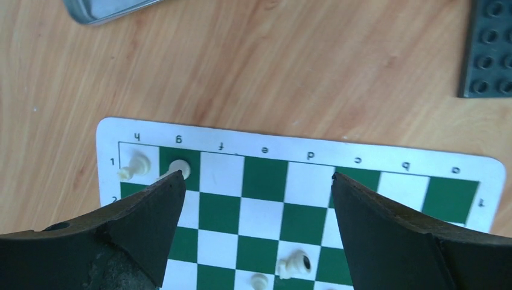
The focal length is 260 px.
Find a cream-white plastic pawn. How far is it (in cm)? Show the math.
Pixel: (294, 266)
Edges: (277, 268), (310, 260)
Span in the image = sqrt((310 - 277)^2 + (268 - 260)^2) = 34 px
Actual span ≈ 3.1 cm
Distance from the camera = focal length * actual span / span in the image = 260 * 3.1 / 34 = 23.7 cm
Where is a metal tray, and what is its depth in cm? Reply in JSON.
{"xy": [89, 15], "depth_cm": 20.1}
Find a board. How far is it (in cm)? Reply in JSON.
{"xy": [258, 214], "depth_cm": 22.8}
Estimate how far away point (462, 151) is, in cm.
19.8
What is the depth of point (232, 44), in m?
0.198
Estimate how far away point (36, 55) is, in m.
0.217
